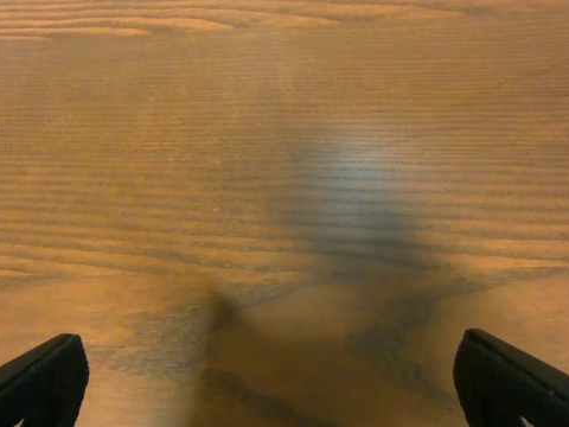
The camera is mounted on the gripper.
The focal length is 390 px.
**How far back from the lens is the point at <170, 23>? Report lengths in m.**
Approx. 0.276 meters

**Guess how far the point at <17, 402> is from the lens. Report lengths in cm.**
Approx. 7.1 centimeters

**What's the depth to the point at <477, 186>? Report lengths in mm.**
Approx. 207 millimeters

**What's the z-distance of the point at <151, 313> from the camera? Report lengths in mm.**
Approx. 180 millimeters

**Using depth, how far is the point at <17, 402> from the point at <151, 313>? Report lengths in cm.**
Approx. 11.1 centimeters

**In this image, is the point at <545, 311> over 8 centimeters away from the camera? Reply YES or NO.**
YES

